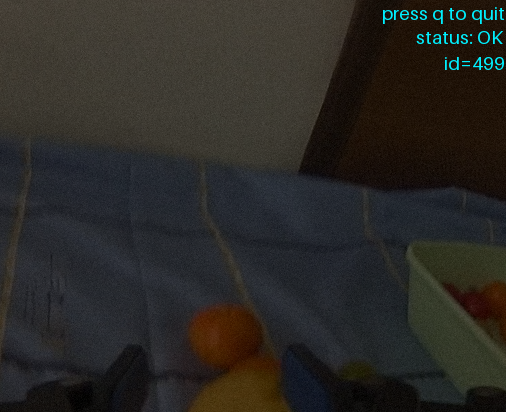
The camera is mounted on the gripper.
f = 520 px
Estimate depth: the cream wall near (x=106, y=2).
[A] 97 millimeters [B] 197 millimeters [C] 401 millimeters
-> C
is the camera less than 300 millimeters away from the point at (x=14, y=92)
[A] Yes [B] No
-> B
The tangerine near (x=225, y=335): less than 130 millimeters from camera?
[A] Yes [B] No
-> B
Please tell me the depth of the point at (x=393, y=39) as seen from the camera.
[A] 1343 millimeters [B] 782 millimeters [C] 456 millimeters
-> C
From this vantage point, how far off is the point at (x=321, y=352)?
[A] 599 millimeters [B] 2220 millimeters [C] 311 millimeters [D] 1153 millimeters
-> C
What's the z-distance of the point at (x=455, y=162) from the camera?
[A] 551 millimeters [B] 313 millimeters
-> A
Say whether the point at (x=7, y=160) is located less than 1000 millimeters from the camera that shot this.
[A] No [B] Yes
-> B
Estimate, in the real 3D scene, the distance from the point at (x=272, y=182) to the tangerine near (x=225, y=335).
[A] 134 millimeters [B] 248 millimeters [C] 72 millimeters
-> B
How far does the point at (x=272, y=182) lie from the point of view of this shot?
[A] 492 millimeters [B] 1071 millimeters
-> A
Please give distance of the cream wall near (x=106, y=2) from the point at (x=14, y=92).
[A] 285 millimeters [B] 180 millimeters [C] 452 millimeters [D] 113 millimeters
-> D
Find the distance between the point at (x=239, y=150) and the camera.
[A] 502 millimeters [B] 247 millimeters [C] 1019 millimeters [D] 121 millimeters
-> A
